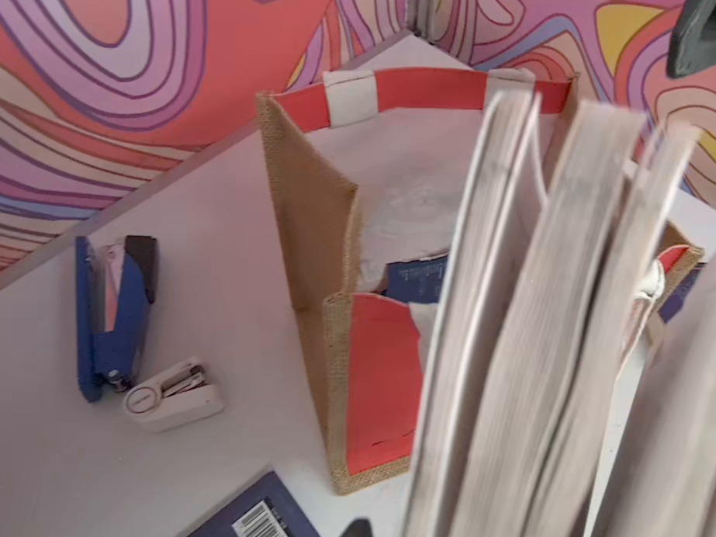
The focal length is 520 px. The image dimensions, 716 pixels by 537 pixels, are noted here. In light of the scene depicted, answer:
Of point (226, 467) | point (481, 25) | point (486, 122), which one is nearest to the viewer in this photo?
point (486, 122)

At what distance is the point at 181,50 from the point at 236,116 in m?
0.112

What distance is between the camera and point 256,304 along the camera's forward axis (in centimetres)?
57.0

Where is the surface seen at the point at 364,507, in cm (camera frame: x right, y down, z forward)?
(1.1, 18.4, 45.0)

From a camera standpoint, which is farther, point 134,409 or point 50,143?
point 50,143

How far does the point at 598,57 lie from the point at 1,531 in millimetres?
789

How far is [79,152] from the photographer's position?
0.624 meters

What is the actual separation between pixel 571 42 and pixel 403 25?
0.296 meters

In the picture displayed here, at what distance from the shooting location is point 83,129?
0.616 metres

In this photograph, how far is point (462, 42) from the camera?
87.1 cm

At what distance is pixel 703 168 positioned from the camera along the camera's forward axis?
26.35 inches

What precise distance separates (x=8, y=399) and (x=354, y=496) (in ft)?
0.954

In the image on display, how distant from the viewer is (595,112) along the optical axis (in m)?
0.062

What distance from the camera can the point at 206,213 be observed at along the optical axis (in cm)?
64.0

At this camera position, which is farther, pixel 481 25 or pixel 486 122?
pixel 481 25

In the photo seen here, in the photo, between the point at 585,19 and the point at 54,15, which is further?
the point at 585,19

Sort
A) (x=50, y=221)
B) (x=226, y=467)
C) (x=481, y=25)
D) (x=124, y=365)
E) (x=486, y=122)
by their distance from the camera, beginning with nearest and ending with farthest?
(x=486, y=122), (x=226, y=467), (x=124, y=365), (x=50, y=221), (x=481, y=25)

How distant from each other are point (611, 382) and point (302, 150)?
12.38 inches

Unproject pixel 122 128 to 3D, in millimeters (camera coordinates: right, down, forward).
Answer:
(-233, -139, 644)

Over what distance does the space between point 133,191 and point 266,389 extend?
302 millimetres

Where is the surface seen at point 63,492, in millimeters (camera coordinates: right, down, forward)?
(-209, 158, 479)

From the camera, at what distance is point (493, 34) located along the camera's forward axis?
2.667 feet

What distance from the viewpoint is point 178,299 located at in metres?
0.577
